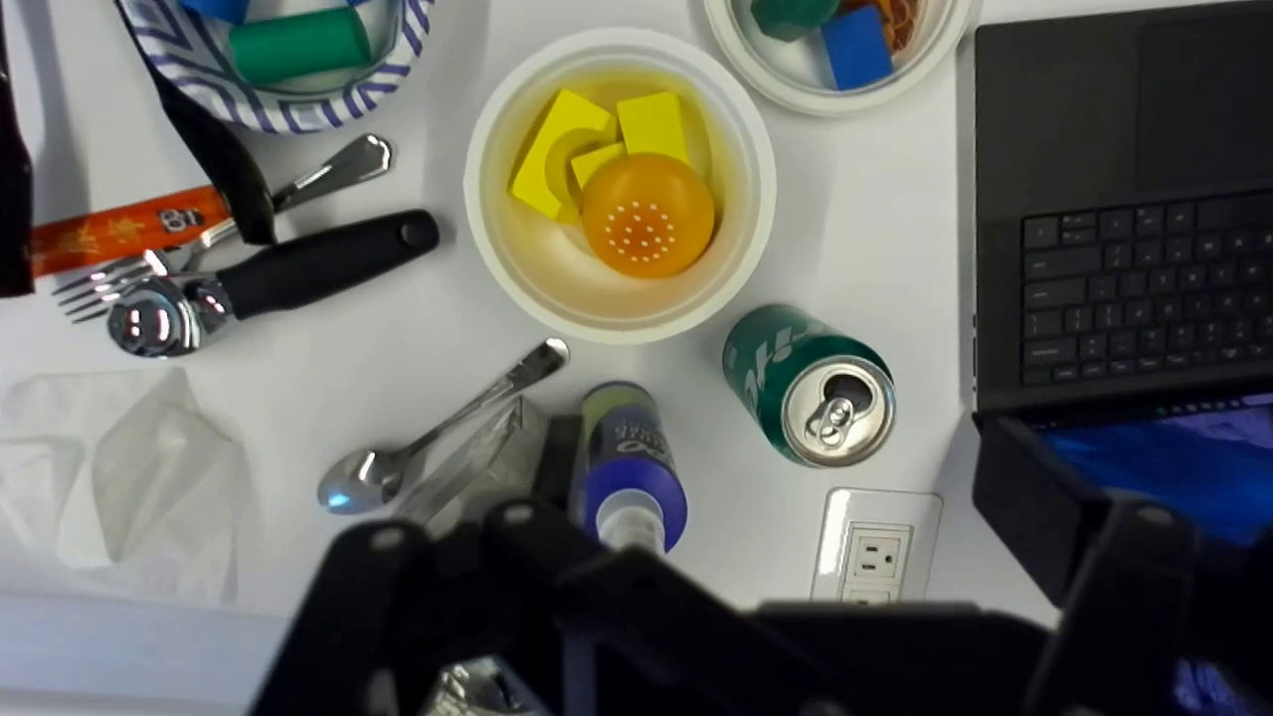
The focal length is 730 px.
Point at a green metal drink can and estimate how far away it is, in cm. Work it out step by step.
Pixel: (807, 376)
Edges: (775, 448), (837, 331)
Span in the image = √((837 - 775)² + (448 - 331)²) = 132 px
Actual span ≈ 6.2 cm
Distance = focal length × actual span / span in the image = 730 × 6.2 / 132 = 34.3 cm
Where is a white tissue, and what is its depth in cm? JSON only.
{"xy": [121, 470], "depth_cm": 39.1}
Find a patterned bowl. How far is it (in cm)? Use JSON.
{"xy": [183, 41], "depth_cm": 36.3}
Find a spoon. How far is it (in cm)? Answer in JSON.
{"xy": [364, 480], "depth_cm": 43.5}
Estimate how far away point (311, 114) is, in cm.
36.3
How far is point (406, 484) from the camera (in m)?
0.444
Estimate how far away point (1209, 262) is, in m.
0.448
